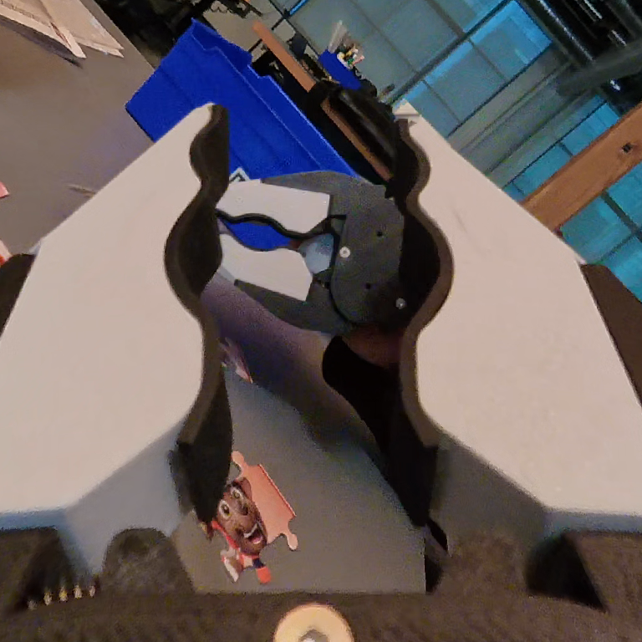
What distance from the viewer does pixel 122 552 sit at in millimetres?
65

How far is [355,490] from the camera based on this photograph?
46.1 cm

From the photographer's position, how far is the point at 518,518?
7.0cm

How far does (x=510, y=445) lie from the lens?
0.07 meters

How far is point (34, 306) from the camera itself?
0.287 ft

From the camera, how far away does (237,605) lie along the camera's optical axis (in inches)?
2.29

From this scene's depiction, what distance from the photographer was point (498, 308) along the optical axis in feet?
0.29

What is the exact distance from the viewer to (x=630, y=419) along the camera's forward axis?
0.07 m

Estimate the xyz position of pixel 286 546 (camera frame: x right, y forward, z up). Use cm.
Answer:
(-1.6, 35.1, -10.2)

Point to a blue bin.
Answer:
[208, 91]
